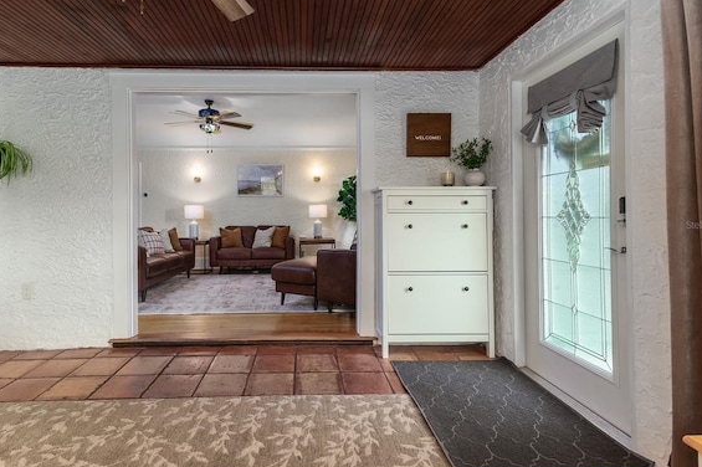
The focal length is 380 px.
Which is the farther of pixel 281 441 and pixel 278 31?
pixel 278 31

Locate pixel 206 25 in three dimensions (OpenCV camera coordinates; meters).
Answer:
(-0.89, -1.28, 2.27)

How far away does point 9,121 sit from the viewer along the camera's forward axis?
278 centimetres

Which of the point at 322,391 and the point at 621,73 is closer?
the point at 621,73

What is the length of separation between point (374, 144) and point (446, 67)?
32.7 inches

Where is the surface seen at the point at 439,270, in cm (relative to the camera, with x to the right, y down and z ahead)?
(61, 25, 272)

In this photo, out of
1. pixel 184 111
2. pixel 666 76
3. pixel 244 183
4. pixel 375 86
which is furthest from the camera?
pixel 244 183

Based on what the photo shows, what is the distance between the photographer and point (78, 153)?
286 cm

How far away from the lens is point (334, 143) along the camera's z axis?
6.98 m

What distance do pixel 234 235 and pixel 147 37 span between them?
4.57 m

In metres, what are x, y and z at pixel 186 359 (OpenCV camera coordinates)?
(-1.17, 0.89, 2.67)

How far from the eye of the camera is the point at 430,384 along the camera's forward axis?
233 centimetres

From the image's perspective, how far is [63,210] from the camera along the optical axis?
2847 mm

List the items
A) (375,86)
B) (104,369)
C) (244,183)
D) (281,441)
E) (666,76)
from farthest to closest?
(244,183), (375,86), (104,369), (281,441), (666,76)

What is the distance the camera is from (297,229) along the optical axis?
728 cm

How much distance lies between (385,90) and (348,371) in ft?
7.08

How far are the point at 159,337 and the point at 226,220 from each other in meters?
4.39

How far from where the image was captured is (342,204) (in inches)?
291

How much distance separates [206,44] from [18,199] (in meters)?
1.90

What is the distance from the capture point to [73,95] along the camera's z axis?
284cm

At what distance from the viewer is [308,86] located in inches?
119

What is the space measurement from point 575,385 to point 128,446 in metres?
2.20

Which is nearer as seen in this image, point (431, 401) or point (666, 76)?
point (666, 76)
